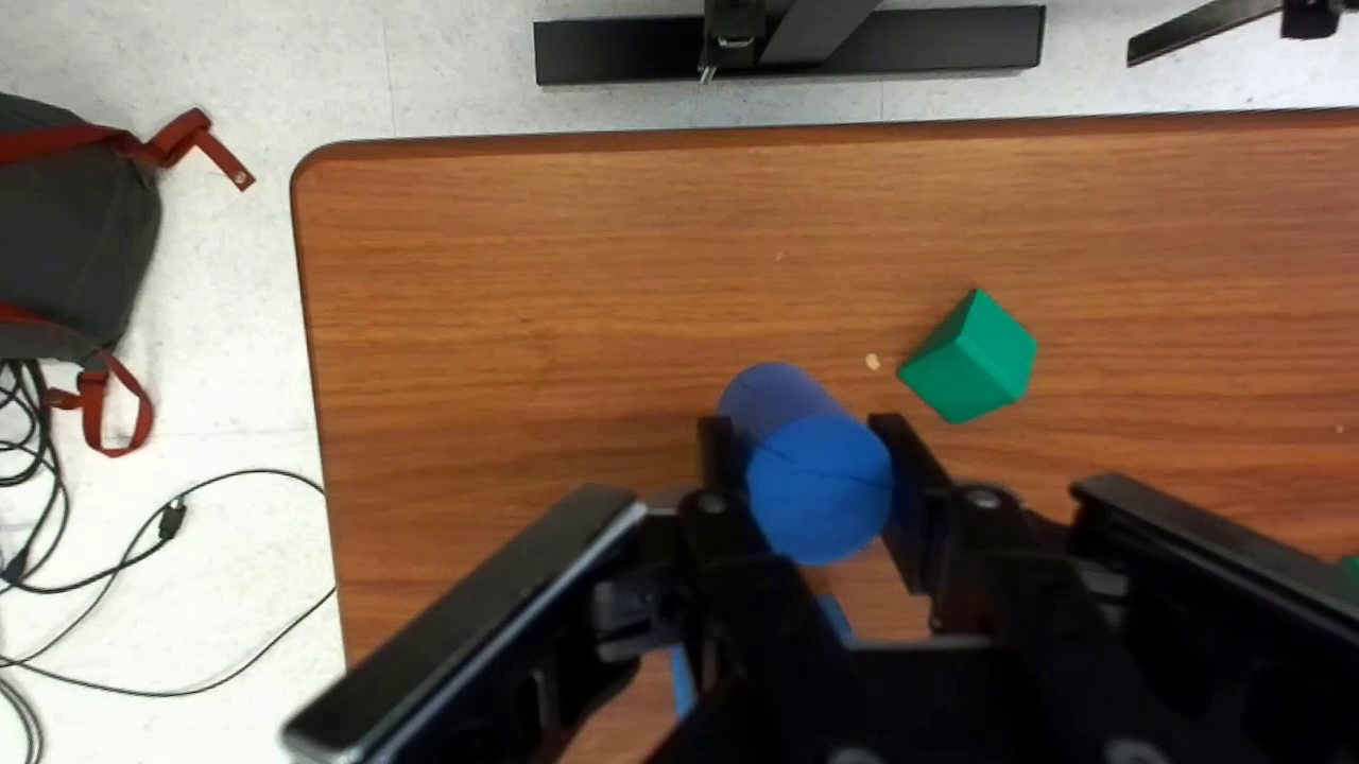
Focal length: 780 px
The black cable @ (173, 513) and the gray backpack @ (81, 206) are 412 millimetres apart.
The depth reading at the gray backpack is 884 millimetres.
